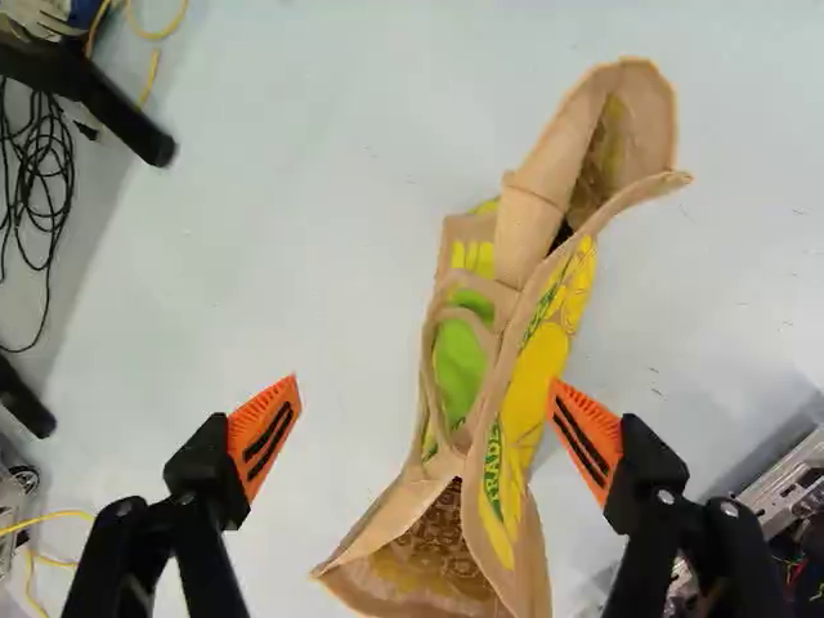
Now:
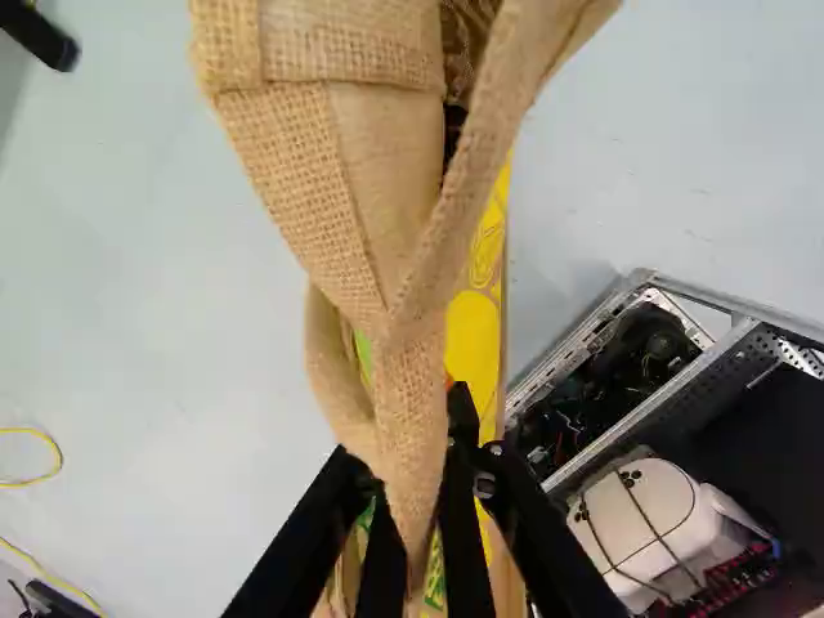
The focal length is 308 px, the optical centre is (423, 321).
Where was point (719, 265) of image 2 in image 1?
out of view
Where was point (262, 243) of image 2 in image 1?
[335, 339]
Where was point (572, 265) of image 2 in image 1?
[747, 378]
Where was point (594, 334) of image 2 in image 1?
[800, 487]
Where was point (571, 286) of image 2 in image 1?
[746, 406]
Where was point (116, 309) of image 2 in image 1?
[182, 400]
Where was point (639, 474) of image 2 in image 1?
out of view
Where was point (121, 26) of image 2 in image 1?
[218, 124]
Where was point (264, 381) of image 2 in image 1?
[322, 497]
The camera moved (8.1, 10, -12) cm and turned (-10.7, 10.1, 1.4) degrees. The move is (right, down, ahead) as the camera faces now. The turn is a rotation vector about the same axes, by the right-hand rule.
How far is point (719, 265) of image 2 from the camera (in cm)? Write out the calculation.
Match in image 1: out of view, so can't triangulate
Depth by eye ≈ 62.0 cm
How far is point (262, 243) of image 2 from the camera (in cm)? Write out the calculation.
Match in image 1: (335, 339)
Lens distortion: small
Corrected for the turn = (335, 339) rotated by (10.7, -10.1, -1.4) degrees = (271, 283)
Shift in y = 283 - 243 = 40 px
Pixels from centre = 283 - 321 = -38 px
Depth = (focal length × move down - pixels from centre × move ahead) / shift = (308 × 10 - (-38) × (-12)) / 40 = (3080 - 456) / 40 = 2624 / 40 = 65.6 cm
